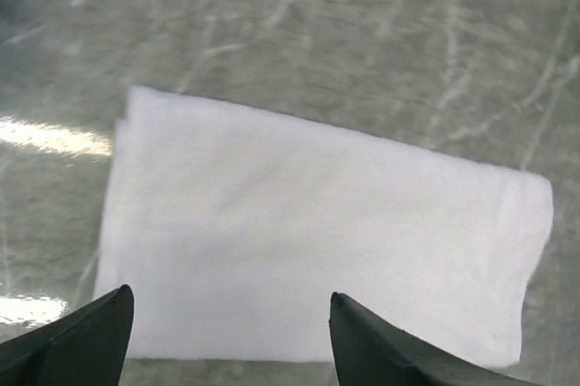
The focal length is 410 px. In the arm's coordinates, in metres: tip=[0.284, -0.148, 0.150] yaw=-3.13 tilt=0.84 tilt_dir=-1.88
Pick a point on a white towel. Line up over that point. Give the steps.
White towel: at (246, 213)
Where the gripper would land: (172, 259)
Gap right in the picture ≈ 0.049 m
Gap up in the picture ≈ 0.031 m
Picture right, in the arm's axes = (cos(yaw), sin(yaw)) = (cos(-3.13), sin(-3.13)) = (-1.000, -0.012)
Picture up, in the arm's axes = (-sin(yaw), cos(yaw)) = (0.012, -1.000)
Move = gap right × picture right + gap up × picture up = 0.049 × (-1.000, -0.012) + 0.031 × (0.012, -1.000) = (-0.049, -0.032) m
New position = tip + move = (0.284, -0.148) + (-0.049, -0.032) = (0.235, -0.180) m
Length of the move = √((-0.049)² + (-0.032)²) = 0.059 m
Already lined up (within 0.02 m)? 0.059 ≥ 0.02, so no
